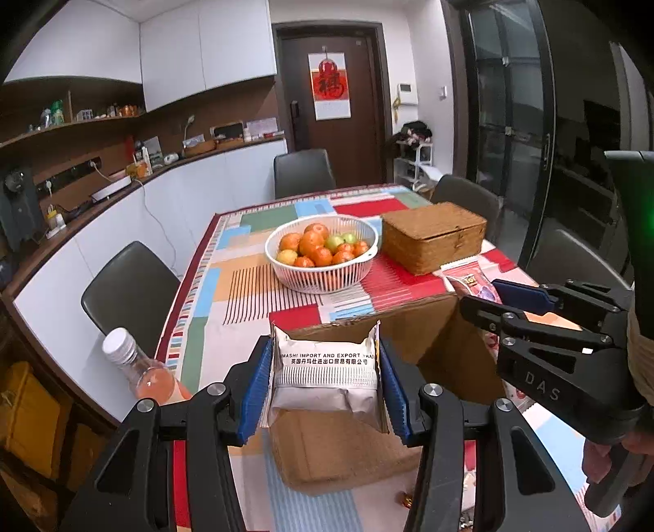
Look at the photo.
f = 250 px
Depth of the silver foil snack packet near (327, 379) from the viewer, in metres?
0.1m
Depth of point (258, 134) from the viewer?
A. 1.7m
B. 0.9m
A. 1.7m
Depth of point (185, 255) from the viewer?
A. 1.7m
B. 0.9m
A. 1.7m
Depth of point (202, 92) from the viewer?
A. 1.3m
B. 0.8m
A. 1.3m
